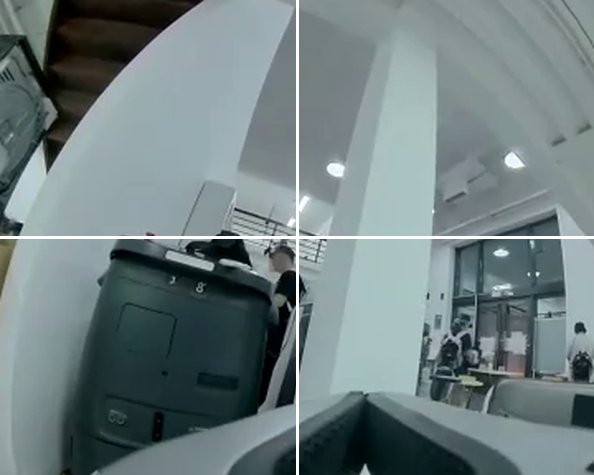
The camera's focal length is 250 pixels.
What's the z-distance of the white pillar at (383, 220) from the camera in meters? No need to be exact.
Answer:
Approximately 0.5 m.
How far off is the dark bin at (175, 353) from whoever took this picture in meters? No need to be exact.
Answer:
Approximately 0.6 m.
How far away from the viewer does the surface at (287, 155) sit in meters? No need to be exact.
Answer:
Approximately 5.5 m.
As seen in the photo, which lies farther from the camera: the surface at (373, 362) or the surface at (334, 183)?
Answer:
The surface at (334, 183).
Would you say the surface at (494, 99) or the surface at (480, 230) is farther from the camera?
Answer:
The surface at (480, 230).
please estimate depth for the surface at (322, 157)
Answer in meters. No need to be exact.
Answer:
Approximately 5.3 m.
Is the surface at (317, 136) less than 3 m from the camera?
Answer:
No.
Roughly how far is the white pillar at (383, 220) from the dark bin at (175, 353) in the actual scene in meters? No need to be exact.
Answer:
Approximately 0.6 m.
